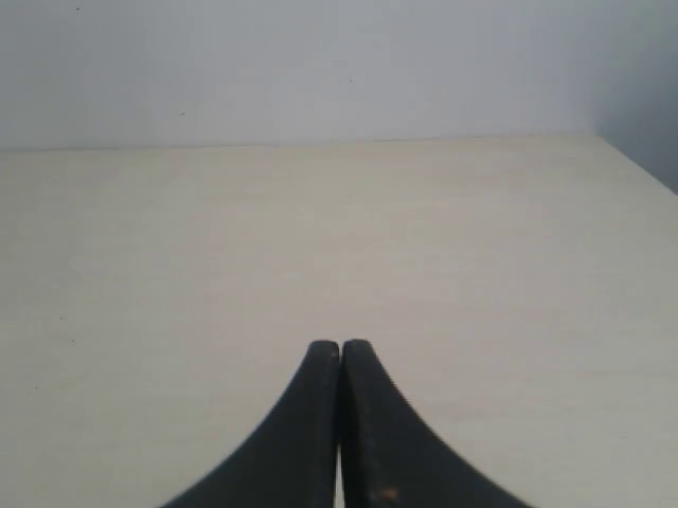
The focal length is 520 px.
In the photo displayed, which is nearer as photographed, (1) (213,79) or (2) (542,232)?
(2) (542,232)

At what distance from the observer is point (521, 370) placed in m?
0.354

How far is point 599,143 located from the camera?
26.18 inches

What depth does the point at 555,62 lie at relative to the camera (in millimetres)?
629

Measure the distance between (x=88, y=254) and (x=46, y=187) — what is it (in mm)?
152

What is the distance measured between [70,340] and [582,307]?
0.383 m

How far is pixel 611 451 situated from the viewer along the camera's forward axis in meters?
0.304

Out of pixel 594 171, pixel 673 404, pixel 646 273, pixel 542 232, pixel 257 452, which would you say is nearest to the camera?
pixel 257 452

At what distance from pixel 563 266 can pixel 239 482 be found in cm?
43.6

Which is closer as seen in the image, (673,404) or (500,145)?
(673,404)

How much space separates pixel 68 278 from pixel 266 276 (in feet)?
0.538

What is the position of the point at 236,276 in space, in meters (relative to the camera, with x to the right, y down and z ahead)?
(-0.085, 0.037, 0.442)

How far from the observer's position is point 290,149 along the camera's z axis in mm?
657

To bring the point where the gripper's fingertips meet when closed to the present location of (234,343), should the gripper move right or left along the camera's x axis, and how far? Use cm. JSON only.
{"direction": "left", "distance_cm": 7.6}

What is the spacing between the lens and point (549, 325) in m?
0.390

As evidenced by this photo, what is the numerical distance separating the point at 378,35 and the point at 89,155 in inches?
14.70

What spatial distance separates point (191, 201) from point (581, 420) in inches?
15.96

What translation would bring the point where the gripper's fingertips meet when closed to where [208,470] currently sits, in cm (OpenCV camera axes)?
(-7.5, 10.0, 17.7)

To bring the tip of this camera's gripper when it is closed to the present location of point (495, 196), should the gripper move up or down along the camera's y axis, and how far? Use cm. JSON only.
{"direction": "up", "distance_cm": 7.3}

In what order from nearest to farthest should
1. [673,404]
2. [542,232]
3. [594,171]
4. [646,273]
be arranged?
1. [673,404]
2. [646,273]
3. [542,232]
4. [594,171]

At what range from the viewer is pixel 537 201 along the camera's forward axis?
1.787 ft

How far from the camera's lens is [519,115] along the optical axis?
669 millimetres

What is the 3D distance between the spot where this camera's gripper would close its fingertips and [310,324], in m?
0.278

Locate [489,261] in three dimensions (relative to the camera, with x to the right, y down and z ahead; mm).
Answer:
(133, 25, 458)

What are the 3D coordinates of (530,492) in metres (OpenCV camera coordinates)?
(0.104, 0.140, 0.284)

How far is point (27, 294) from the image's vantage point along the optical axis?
42.1cm

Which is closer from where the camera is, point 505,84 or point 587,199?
point 587,199
